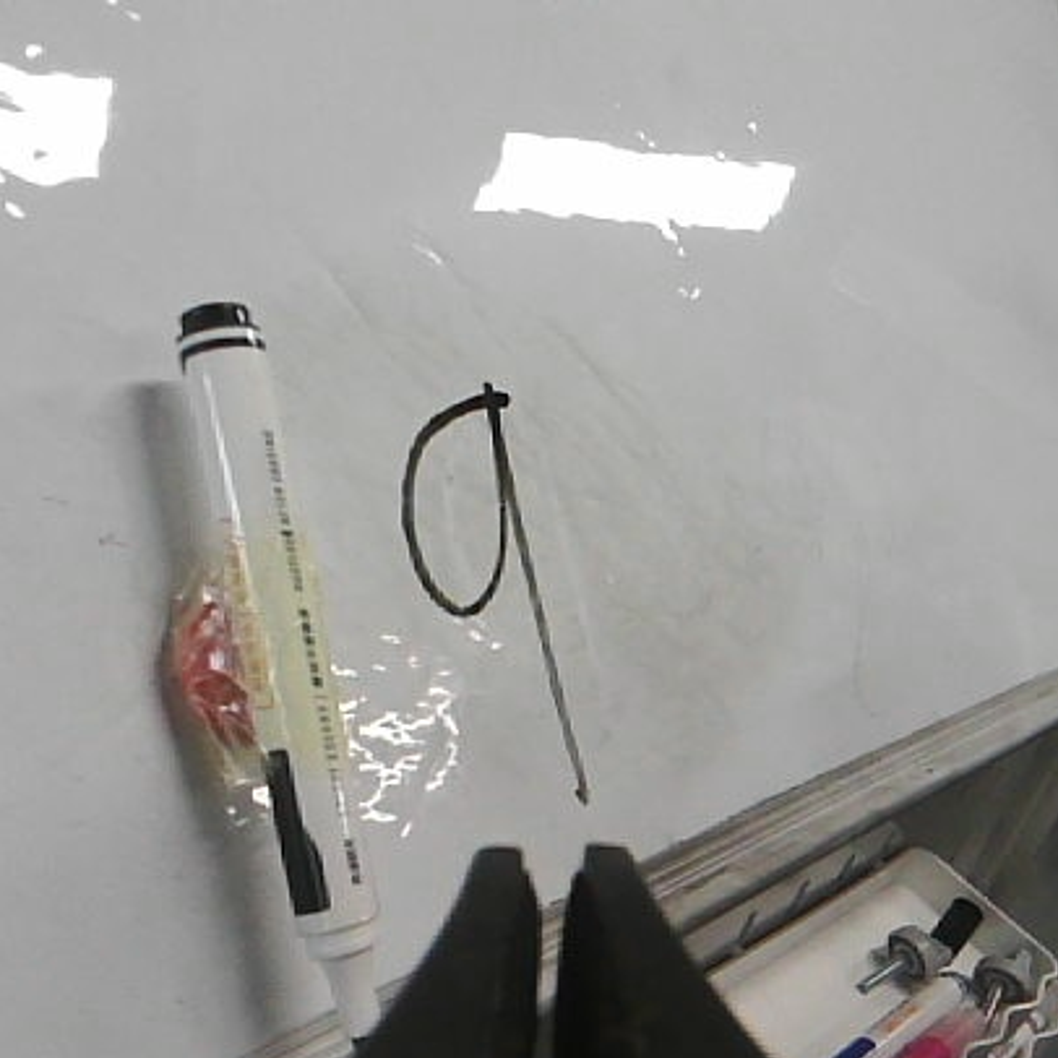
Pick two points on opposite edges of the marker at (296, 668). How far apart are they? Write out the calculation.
Real size ~ 1.6 cm
Opposite edges: (240, 679), (330, 662)
Size in pixels = sqrt((330 - 240)**2 + (679 - 662)**2) = 92 px
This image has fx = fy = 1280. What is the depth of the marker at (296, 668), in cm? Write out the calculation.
Distance from the camera = focal length * real size / size in pixels = 1280 * 1.6 / 92 = 22.3 cm
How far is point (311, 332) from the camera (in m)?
0.28
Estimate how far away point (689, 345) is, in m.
0.38
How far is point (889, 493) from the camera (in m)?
0.45
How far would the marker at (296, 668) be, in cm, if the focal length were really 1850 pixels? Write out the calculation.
Distance from the camera = focal length * real size / size in pixels = 1850 * 1.6 / 92 = 32.2 cm
